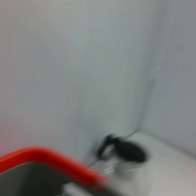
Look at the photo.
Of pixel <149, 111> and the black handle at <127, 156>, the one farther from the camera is pixel <149, 111>.
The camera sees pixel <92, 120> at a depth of 59.4 centimetres.
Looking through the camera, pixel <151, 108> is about 84.5 centimetres away.
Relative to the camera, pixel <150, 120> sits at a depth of 86.1 centimetres.
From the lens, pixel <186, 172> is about 74.5 centimetres away.
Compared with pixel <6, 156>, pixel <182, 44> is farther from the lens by 36.0 centimetres.
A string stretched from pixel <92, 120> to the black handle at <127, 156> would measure 11.8 centimetres.
